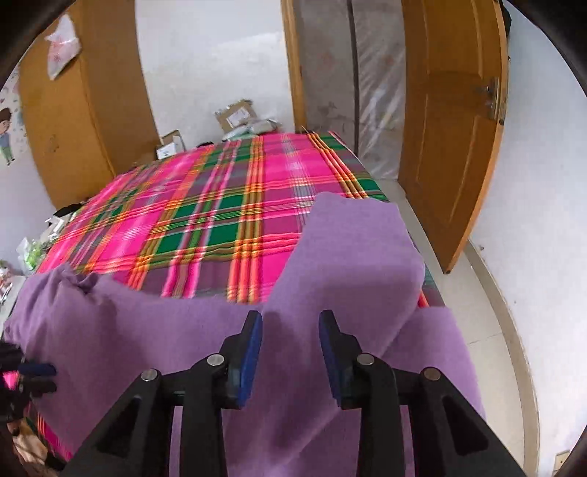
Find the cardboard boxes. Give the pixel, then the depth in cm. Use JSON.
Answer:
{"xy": [235, 116], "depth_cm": 107.8}

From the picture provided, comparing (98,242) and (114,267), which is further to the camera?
(98,242)

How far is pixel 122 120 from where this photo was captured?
83.2 cm

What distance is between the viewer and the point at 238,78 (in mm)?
1014

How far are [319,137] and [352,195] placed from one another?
0.320 metres

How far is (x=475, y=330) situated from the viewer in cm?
77.0

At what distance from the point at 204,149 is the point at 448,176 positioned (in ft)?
3.733

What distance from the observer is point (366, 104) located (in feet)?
4.370

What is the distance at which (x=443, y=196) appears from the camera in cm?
100.1

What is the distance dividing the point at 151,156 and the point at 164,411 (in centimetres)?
161.2

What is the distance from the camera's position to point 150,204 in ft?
1.185

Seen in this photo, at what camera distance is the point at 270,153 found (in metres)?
0.459

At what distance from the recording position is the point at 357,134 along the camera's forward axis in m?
1.518

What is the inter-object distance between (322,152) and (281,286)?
37.2cm

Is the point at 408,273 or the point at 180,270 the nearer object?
the point at 408,273

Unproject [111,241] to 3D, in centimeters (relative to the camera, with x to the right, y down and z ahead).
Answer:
(-30.4, -2.7, 29.4)

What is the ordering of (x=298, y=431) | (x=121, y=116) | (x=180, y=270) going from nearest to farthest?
(x=298, y=431)
(x=180, y=270)
(x=121, y=116)

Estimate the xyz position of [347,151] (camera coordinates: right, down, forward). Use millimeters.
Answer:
(122, -229, 441)
